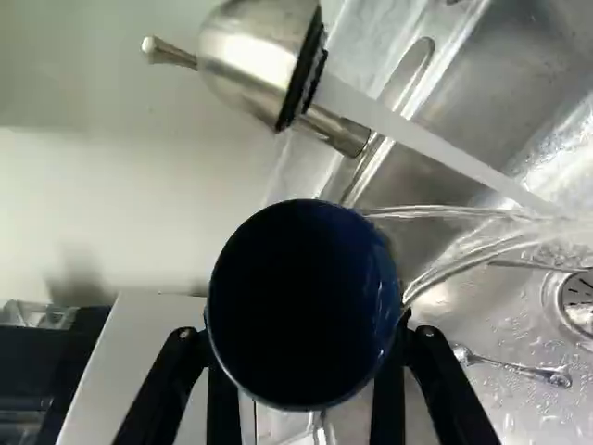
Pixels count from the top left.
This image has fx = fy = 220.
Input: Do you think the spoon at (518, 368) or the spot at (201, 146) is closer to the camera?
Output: the spoon at (518, 368)
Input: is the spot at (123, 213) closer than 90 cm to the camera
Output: yep
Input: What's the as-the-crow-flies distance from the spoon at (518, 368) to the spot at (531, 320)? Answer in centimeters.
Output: around 6.6 cm
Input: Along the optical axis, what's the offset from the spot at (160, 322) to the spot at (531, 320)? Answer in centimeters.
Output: around -18.3 cm
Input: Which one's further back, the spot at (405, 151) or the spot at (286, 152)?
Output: the spot at (286, 152)
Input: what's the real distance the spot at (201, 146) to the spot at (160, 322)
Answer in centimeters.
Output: around 37.3 cm
